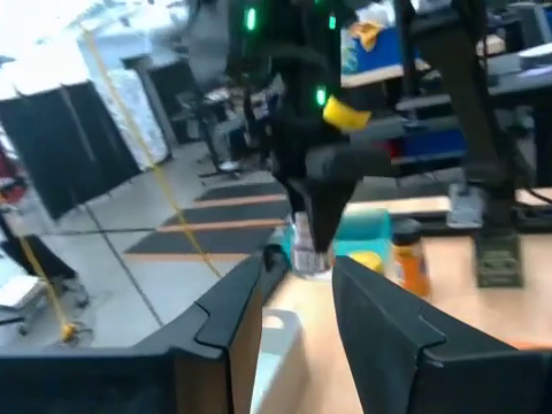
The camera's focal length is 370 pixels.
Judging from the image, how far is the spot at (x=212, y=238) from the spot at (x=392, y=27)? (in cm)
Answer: They're about 201.2 centimetres apart.
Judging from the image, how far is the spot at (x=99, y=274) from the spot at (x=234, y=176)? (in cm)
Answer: They're about 203.5 centimetres apart.
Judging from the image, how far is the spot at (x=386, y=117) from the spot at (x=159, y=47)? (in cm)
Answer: They're about 427.3 centimetres apart.
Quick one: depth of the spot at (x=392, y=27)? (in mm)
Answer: Depth: 2022 millimetres.
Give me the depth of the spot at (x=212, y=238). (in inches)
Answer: Its depth is about 122.3 inches.
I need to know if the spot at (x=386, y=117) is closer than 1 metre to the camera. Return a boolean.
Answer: false
